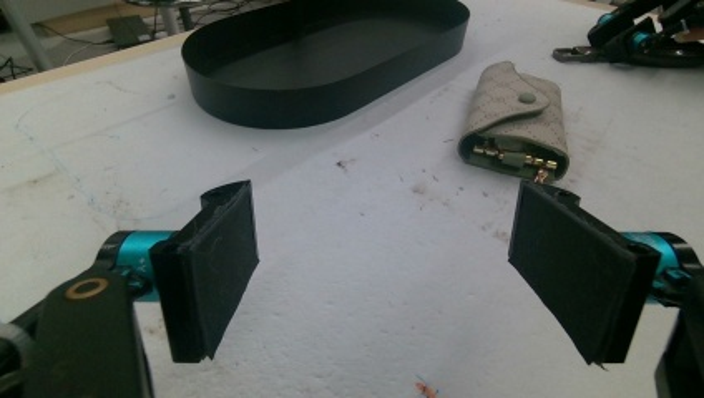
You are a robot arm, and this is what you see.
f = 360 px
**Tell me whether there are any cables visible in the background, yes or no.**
Yes, at the upper left

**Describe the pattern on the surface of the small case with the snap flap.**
Small dots

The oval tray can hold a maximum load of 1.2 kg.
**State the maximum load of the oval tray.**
1.2 kg

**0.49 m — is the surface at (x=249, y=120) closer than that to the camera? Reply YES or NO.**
YES.

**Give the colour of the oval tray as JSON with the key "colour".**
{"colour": "black"}

